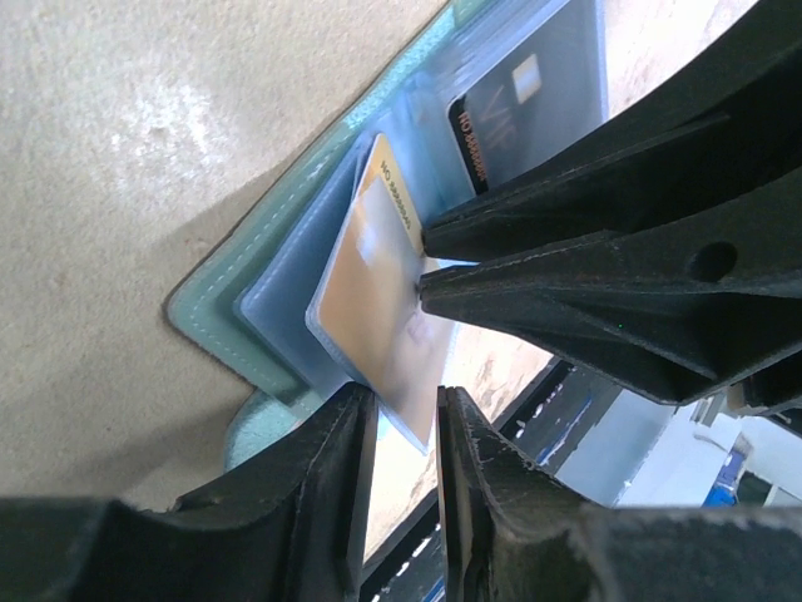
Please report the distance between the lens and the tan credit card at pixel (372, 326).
Roughly 13.7 cm.
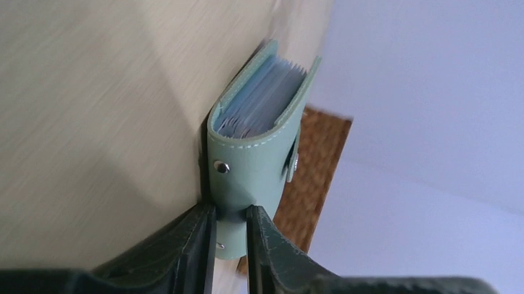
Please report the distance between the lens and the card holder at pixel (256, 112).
Roughly 13.4 cm.
